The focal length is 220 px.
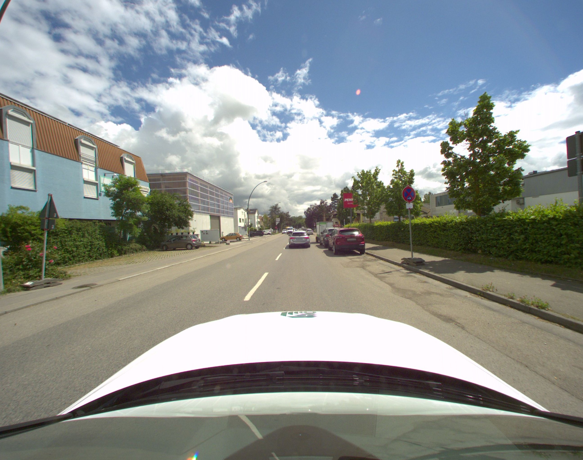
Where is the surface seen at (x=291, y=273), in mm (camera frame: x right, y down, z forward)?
(-161, 1585, 7782)

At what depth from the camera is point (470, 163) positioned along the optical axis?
8012 mm

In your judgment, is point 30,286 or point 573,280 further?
point 30,286

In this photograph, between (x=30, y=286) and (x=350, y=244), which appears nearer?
(x=30, y=286)

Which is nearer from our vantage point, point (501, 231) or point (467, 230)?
point (501, 231)

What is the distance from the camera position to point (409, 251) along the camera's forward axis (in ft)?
38.9

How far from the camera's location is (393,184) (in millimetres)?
14976

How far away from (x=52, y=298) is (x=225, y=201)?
172 ft

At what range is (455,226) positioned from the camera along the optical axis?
9517mm

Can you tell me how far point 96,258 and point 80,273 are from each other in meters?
7.95

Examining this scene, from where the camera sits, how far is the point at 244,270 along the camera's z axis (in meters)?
8.58

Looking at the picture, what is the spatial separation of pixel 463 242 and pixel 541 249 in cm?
304

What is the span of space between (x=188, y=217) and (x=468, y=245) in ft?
80.5

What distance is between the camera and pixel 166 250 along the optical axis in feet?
71.1

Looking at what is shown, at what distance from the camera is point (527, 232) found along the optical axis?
21.2 feet

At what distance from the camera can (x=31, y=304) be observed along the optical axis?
536cm

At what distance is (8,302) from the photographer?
5.52 meters

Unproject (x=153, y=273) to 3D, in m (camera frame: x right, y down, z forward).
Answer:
(-6.01, 1.86, 9.25)

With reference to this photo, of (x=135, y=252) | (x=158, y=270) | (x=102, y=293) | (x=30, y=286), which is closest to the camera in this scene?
(x=102, y=293)

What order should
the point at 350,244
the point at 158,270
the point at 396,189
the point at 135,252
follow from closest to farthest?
1. the point at 158,270
2. the point at 350,244
3. the point at 396,189
4. the point at 135,252

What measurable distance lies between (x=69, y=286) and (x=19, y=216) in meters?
9.96

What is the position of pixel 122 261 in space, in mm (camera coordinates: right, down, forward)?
(-11869, 2216, 14908)

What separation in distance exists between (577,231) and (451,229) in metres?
4.49
